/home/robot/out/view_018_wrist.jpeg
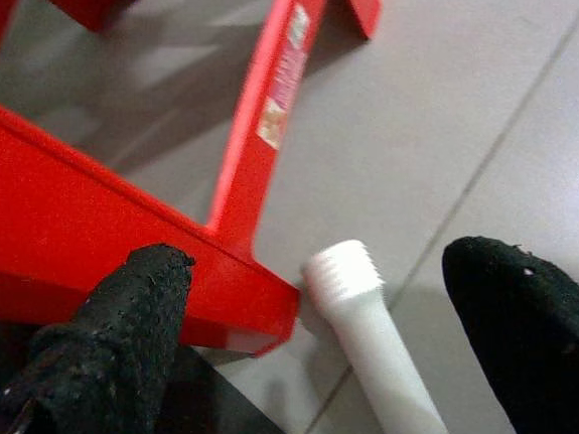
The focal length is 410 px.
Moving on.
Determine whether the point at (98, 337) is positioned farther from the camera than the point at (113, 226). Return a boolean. false
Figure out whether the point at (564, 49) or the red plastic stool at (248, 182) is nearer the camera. I'd say the red plastic stool at (248, 182).
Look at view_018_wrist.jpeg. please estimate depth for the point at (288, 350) Depth: 372 millimeters.
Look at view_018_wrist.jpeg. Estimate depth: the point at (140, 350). It's roughly 68 millimeters from the lens.
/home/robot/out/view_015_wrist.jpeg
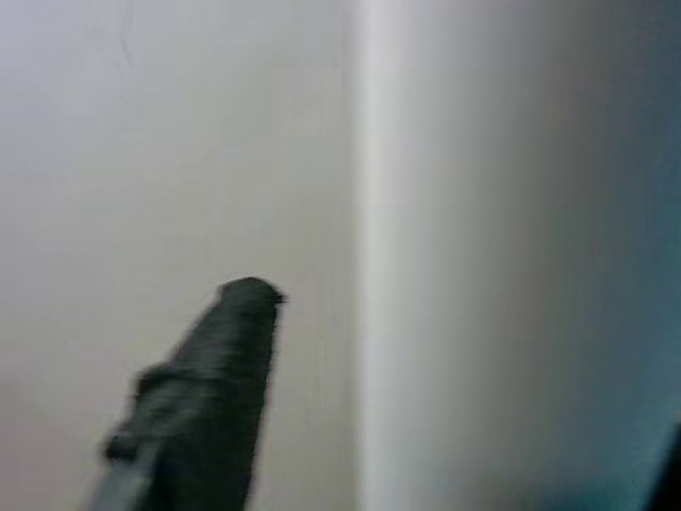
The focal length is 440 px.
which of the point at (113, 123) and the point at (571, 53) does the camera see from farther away the point at (113, 123)
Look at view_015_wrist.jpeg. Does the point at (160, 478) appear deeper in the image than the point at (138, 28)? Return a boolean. false
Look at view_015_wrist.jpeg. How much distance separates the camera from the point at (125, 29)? It's about 540 millimeters away.
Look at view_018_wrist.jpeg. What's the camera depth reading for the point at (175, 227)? Around 198 millimeters.
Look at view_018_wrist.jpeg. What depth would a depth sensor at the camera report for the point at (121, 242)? The depth is 167 millimeters.
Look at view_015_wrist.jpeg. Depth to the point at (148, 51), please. 553 millimeters.
